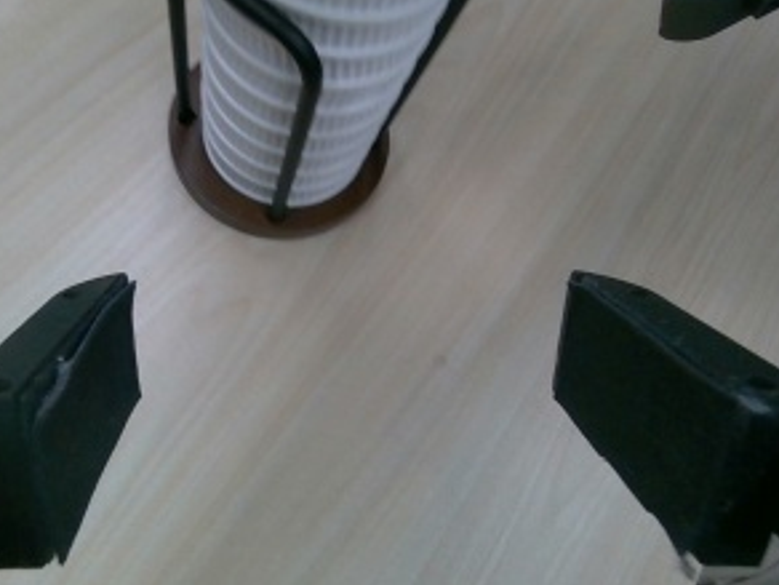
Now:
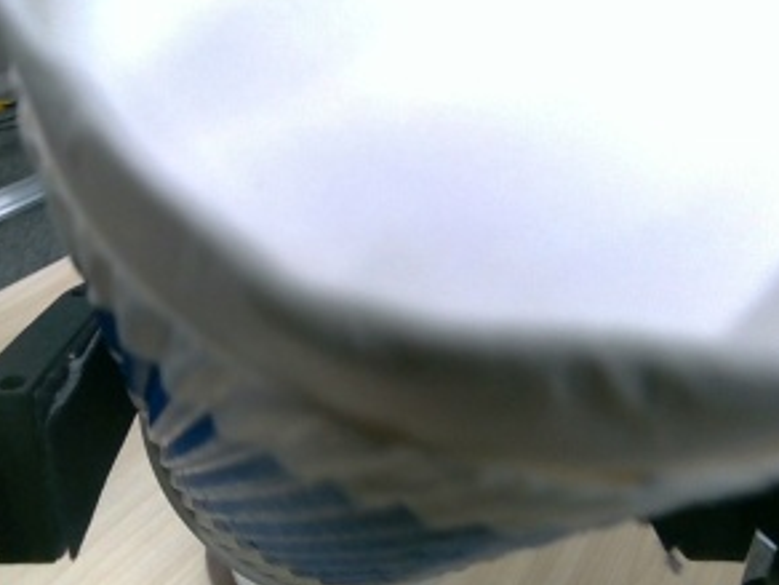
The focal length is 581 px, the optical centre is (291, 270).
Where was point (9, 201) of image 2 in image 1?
out of view
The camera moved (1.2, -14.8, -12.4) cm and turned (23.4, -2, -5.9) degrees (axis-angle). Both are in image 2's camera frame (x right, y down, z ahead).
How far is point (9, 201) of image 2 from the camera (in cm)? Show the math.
Same point in image 1: out of view, so can't triangulate
Estimated depth ≈ 137.9 cm
